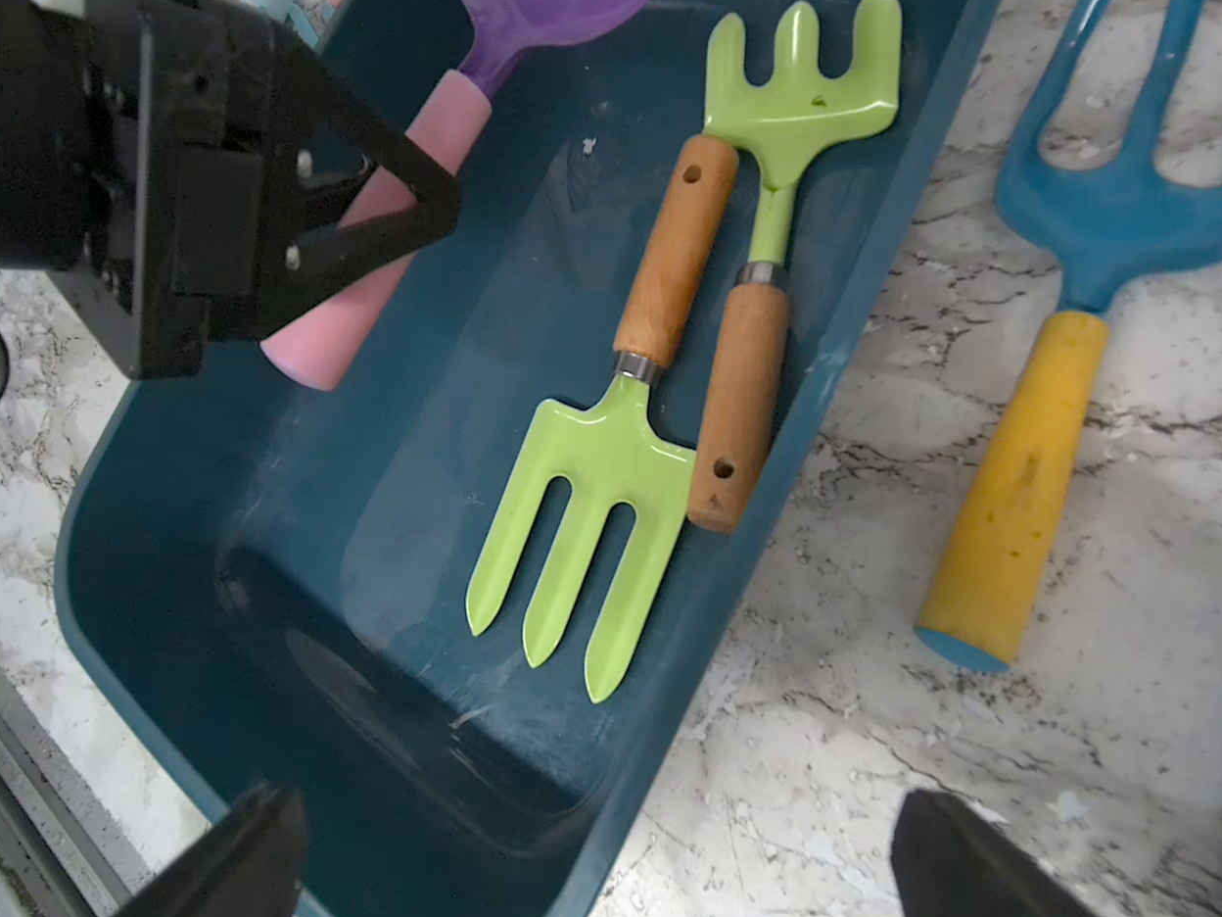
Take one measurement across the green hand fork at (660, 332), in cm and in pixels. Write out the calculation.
True span ≈ 18.9 cm
Endpoints: (532, 666), (731, 149)
Apparent span = √((731 - 532)² + (666 - 149)²) = 554 px
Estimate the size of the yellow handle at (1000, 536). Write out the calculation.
True span ≈ 10.2 cm
Endpoints: (958, 664), (1075, 311)
Apparent span = √((1075 - 958)² + (664 - 311)²) = 372 px
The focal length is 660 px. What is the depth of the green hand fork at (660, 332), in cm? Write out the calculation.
Depth = focal length × true span / apparent span = 660 × 18.9 / 554 = 22.5 cm
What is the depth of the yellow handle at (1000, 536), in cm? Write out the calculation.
Depth = focal length × true span / apparent span = 660 × 10.2 / 372 = 18.1 cm
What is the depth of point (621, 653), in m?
0.226
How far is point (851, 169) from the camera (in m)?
0.242
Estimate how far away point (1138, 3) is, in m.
0.226
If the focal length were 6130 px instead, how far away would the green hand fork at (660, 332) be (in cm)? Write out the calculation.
Depth = focal length × true span / apparent span = 6130 × 18.9 / 554 = 209.1 cm
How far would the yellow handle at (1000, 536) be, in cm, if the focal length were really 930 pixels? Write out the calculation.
Depth = focal length × true span / apparent span = 930 × 10.2 / 372 = 25.5 cm
